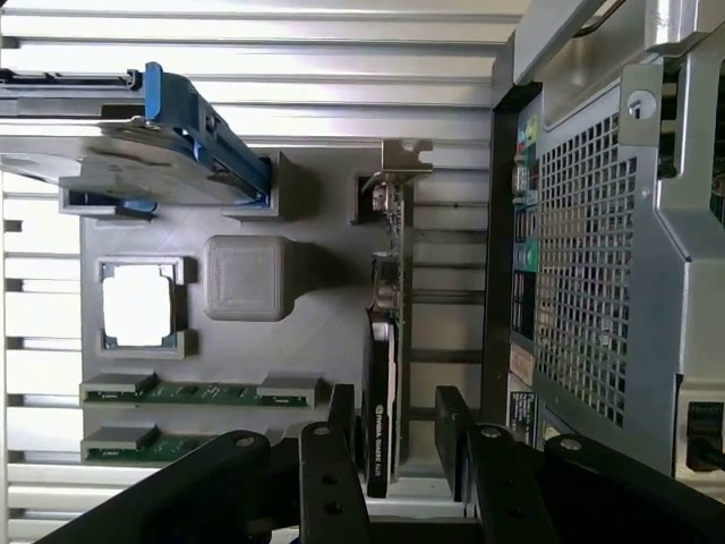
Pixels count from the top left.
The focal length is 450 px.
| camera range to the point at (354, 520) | 0.07 m |
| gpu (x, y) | (384, 375) |
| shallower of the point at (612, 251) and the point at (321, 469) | The point at (321, 469) |
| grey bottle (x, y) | Not visible |
